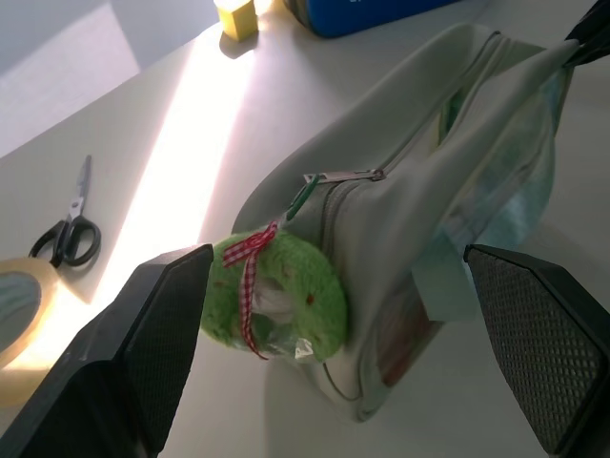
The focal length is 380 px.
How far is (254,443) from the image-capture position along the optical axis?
24.0cm

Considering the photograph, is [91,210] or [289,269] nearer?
[289,269]

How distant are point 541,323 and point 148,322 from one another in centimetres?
7.3

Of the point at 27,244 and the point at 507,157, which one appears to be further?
the point at 27,244

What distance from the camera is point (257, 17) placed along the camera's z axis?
63.7cm

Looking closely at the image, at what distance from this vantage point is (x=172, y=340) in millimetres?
74

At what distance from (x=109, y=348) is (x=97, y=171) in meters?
0.44

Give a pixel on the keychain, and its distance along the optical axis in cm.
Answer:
(275, 298), 15.1 cm

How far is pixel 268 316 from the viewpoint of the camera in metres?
0.15

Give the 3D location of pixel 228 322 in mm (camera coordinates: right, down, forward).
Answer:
(-33, 39, 159)

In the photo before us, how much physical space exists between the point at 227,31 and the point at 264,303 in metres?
0.57

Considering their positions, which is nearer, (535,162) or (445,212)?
(445,212)

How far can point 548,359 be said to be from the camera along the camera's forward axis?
7.0 centimetres

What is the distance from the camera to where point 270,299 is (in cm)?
15.2

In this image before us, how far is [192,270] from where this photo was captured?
8.7 cm

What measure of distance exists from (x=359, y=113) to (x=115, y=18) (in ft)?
2.37

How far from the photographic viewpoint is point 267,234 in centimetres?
15.1

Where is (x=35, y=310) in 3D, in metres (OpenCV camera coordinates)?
(-0.202, 0.059, 0.279)
